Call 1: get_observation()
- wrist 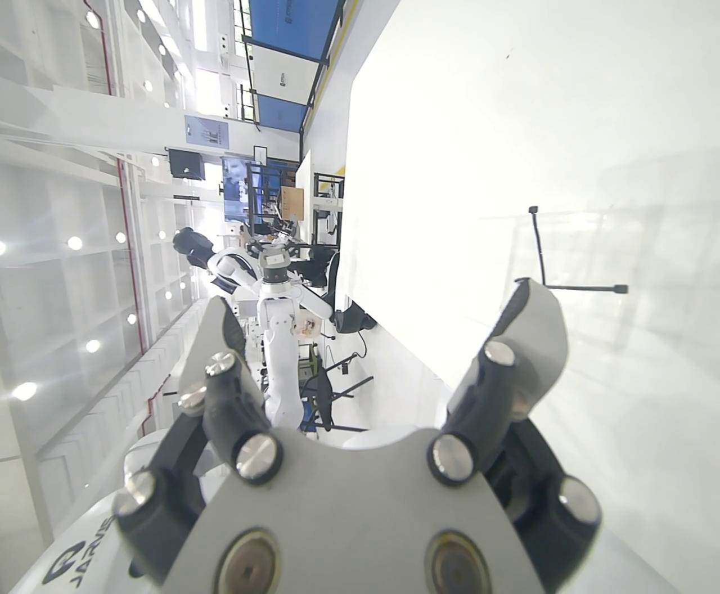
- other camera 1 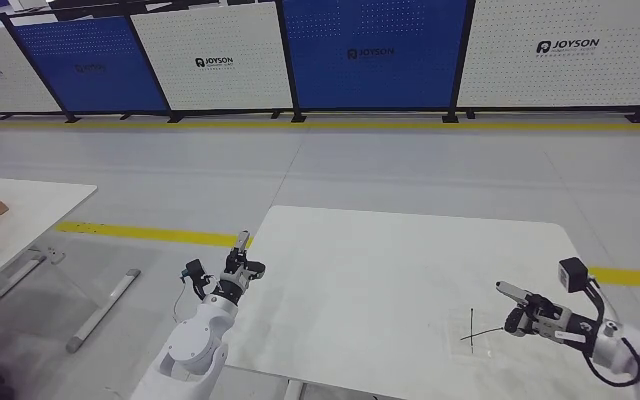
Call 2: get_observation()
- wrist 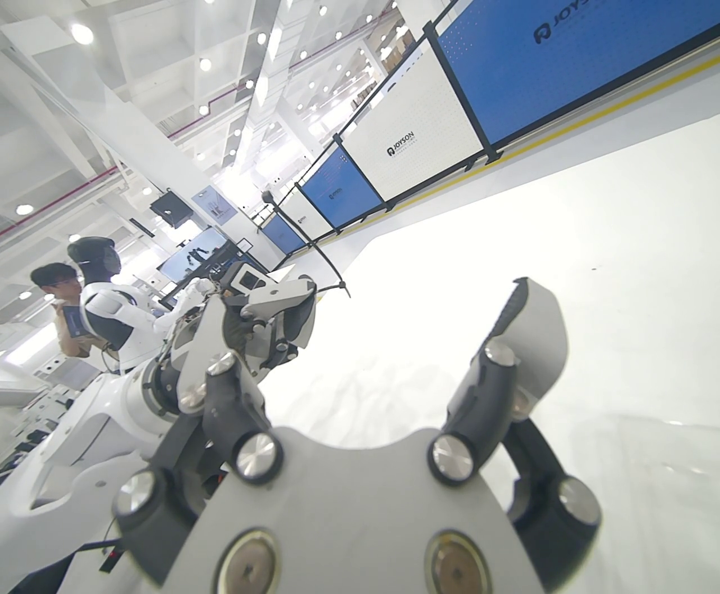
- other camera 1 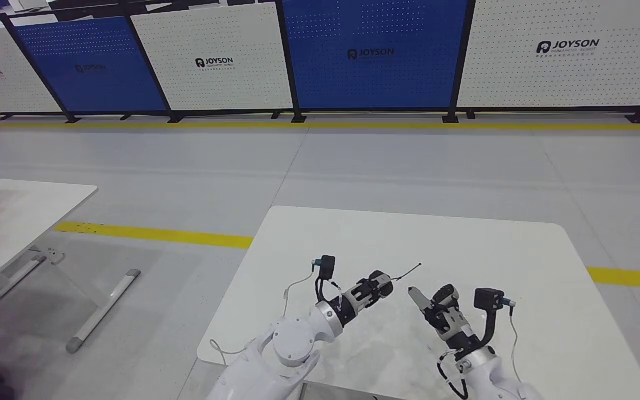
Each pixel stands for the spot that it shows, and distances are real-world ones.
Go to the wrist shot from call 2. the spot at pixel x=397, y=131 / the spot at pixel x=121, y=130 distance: 5.1 m
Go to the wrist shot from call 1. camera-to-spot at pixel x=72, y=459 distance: 3.8 m
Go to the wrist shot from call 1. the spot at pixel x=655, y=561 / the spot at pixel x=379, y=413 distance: 2.3 m
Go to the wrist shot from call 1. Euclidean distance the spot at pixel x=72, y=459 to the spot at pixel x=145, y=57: 7.2 m
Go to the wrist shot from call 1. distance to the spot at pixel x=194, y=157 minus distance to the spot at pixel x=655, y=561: 4.4 m
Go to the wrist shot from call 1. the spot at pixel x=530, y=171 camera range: 0.2 m
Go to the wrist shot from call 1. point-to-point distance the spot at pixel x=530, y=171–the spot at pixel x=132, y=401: 6.7 m
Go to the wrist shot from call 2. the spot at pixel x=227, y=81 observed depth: 6.1 m
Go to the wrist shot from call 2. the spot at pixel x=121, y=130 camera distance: 4.4 m
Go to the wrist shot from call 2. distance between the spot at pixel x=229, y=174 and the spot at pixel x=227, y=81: 2.1 m
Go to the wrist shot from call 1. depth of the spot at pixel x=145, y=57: 4.9 m
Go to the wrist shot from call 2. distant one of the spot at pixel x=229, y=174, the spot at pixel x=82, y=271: the spot at pixel x=229, y=174
